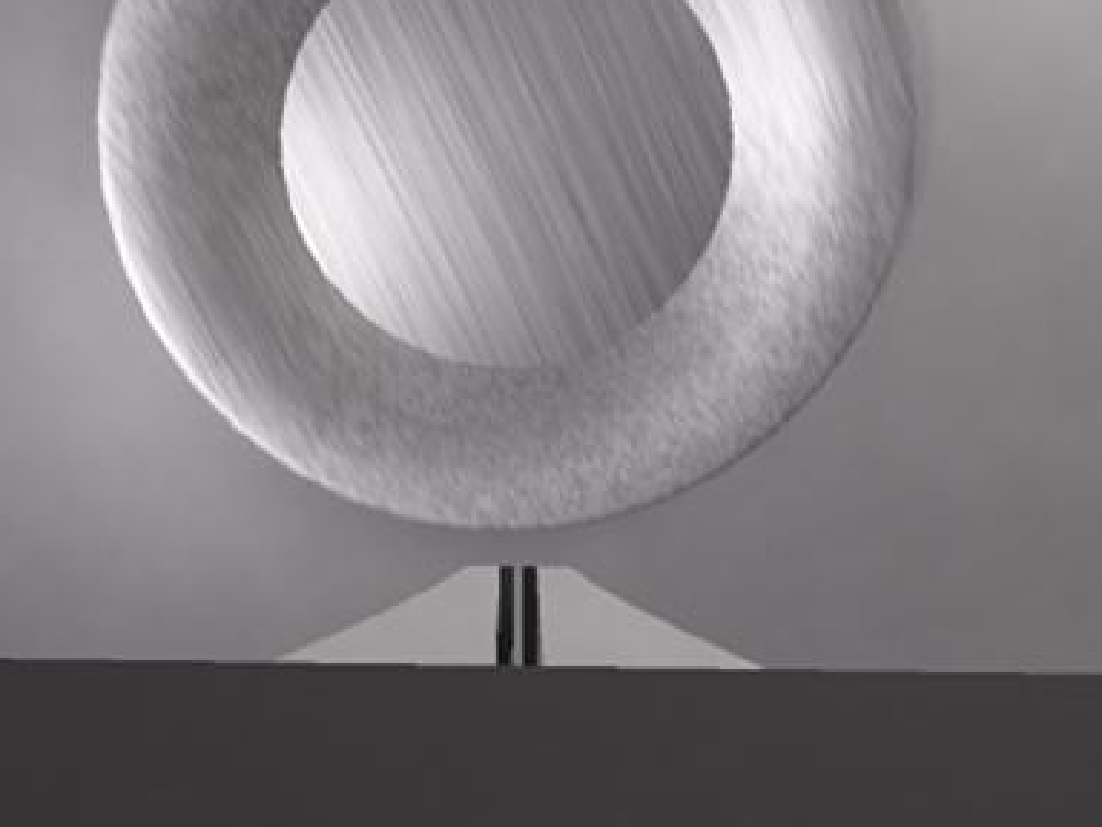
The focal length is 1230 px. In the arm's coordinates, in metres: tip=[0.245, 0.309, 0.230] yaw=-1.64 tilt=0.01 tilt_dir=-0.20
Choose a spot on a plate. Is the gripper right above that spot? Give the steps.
Plate: at (506, 119)
Where the gripper would land: (521, 148)
Gap right in the image ≈ -0.005 m
Gap up in the image ≈ 0.009 m
Image right, in the arm's axes = (cos(yaw), sin(yaw)) = (cos(-1.64), sin(-1.64)) = (-0.069, -0.998)
Image up, in the arm's axes = (-sin(yaw), cos(yaw)) = (0.998, -0.069)
Move = gap right × image right + gap up × image up = -0.005 × (-0.069, -0.998) + 0.009 × (0.998, -0.069) = (0.009, 0.004) m
Goal = tip + move = (0.245, 0.309) + (0.009, 0.004) = (0.254, 0.313) m
Distance to move = √(0.009² + 0.004²) = 0.010 m
Lined up (within 0.02 m)? 0.010 < 0.02, so yes
